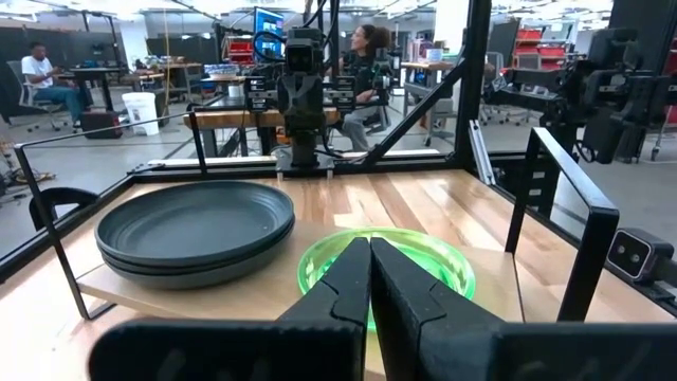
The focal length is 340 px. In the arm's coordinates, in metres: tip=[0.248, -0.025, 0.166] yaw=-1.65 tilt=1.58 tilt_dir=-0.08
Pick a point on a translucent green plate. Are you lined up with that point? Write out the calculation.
Translucent green plate: at (442, 260)
Spot straight below the gripper: below the image
Gap right in the image: about 0.090 m
Gap up in the image: about 0.210 m
Image right, in the arm's axes = (cos(yaw), sin(yaw)) = (cos(-1.65), sin(-1.65)) = (-0.079, -0.997)
Image up, in the arm's axes = (-sin(yaw), cos(yaw)) = (0.997, -0.079)
Move = gap right * image right + gap up * image up = 0.090 * (-0.079, -0.997) + 0.210 * (0.997, -0.079) = (0.202, -0.106) m
Goal = tip + move = (0.248, -0.025) + (0.202, -0.106) = (0.450, -0.131) m
Distance to move = sqrt(0.202^2 + (-0.106)^2) = 0.228 m
Lined up (within 0.02 m)? 0.228 >= 0.02, so no
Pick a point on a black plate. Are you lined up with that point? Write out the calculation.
Black plate: at (196, 223)
Spot straight below the gripper: below the image
Gap right in the image: about -0.202 m
Gap up in the image: about 0.308 m
Image right, in the arm's axes = (cos(yaw), sin(yaw)) = (cos(-1.65), sin(-1.65)) = (-0.079, -0.997)
Image up, in the arm's axes = (-sin(yaw), cos(yaw)) = (0.997, -0.079)
Move = gap right * image right + gap up * image up = -0.202 * (-0.079, -0.997) + 0.308 * (0.997, -0.079) = (0.323, 0.177) m
Goal = tip + move = (0.248, -0.025) + (0.323, 0.177) = (0.571, 0.152) m
Distance to move = sqrt(0.323^2 + 0.177^2) = 0.368 m
Lined up (within 0.02 m)? 0.368 >= 0.02, so no
